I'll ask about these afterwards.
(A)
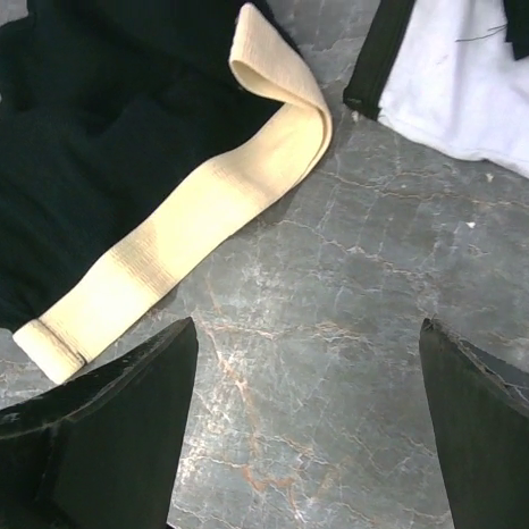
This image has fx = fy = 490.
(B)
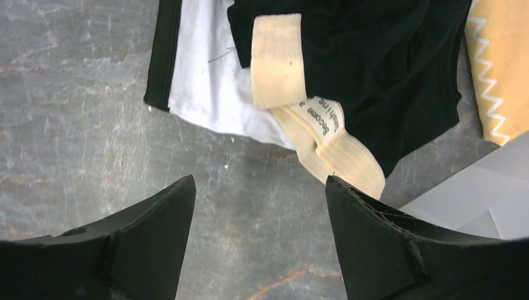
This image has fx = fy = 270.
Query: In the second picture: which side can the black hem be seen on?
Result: left
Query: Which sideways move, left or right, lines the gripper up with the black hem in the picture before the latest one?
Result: right
